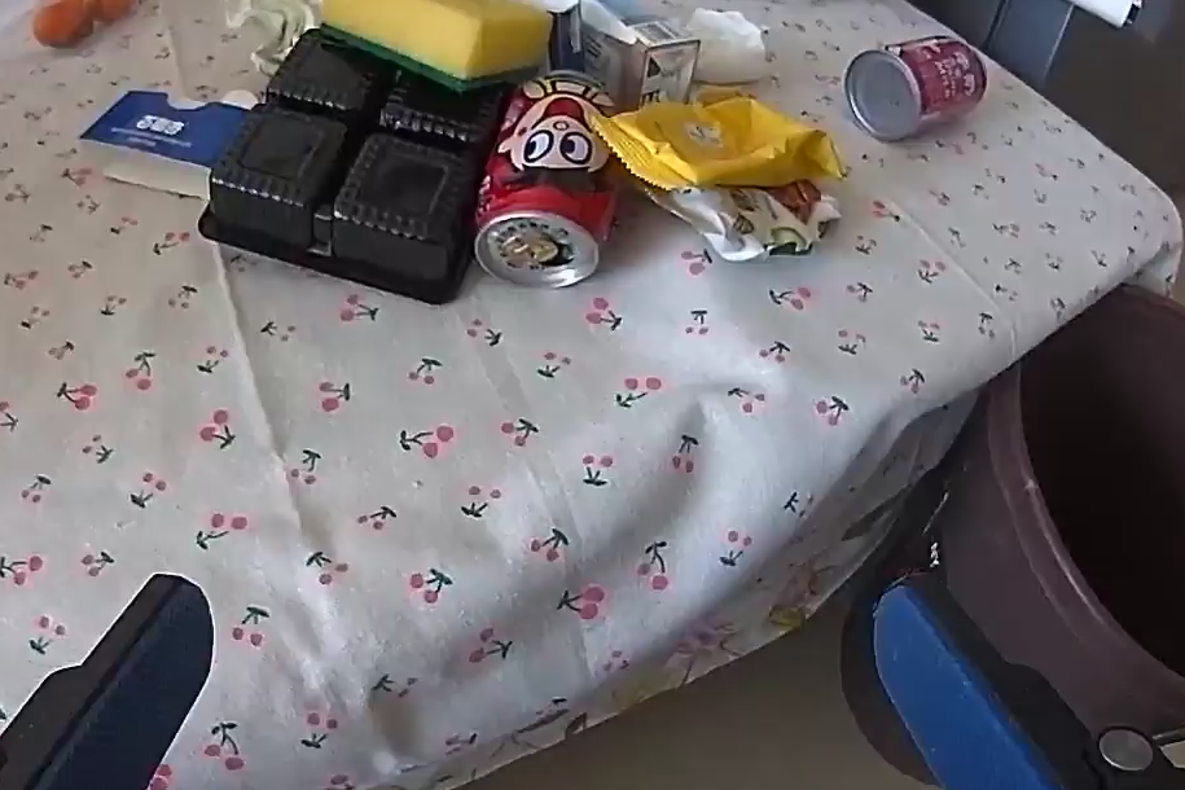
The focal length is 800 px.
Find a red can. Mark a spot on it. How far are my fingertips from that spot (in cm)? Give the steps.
Where the fingertips would meet: at (548, 560), depth ≈ 13.1 cm
Red can: at (547, 201), depth ≈ 29.5 cm
Forward = object depth − fingertip depth = 29.5 − 13.1 = 16.4 cm
Right of the fingertips ≈ -0.1 cm
Down from the fingertips ≈ -9.2 cm
Distance = √(forward² + right² + down²) = √(16.4² + (-0.1)² + (-9.2)²) = 18.8 cm
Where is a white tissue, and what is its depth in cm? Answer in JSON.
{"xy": [266, 14], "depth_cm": 39.5}
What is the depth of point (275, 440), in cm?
27.3
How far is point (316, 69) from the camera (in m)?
0.33
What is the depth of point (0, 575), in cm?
22.5
